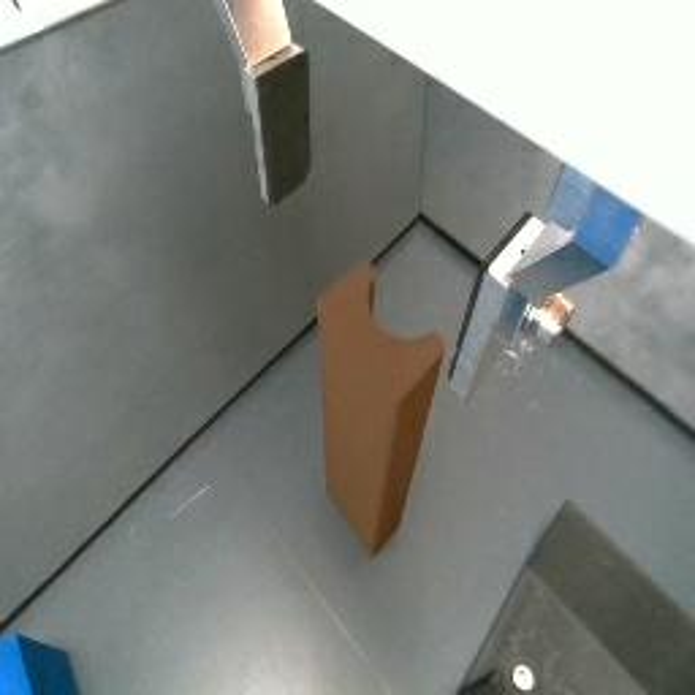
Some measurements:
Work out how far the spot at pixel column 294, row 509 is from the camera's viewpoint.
About 11.5 inches.
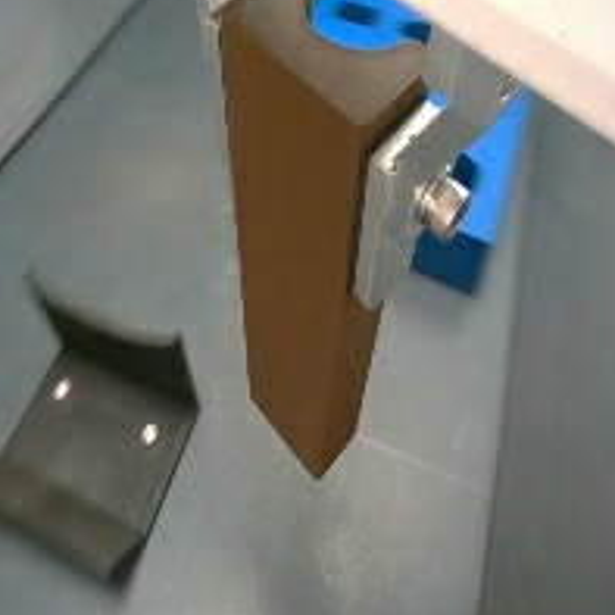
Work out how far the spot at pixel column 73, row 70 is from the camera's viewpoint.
About 21.2 inches.
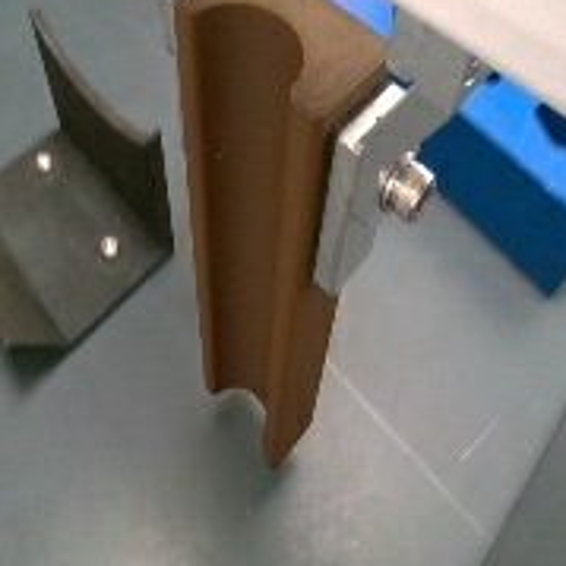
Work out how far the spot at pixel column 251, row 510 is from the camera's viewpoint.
About 9.5 inches.
